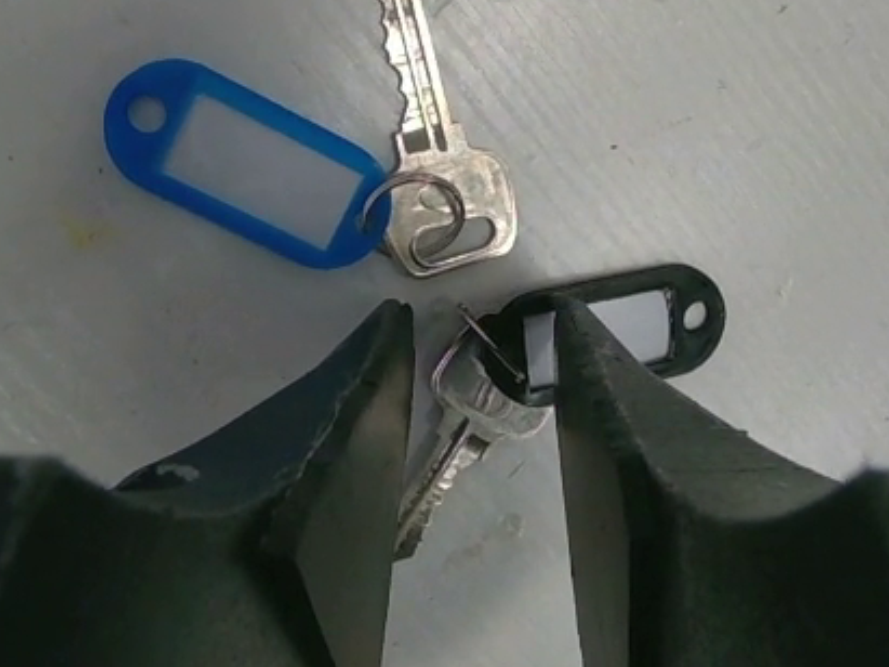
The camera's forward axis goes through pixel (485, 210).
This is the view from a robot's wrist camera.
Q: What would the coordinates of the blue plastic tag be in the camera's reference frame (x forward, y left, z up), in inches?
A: [5.3, 2.0, 0.7]
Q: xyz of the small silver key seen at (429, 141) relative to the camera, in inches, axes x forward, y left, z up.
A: [5.8, 0.4, 0.5]
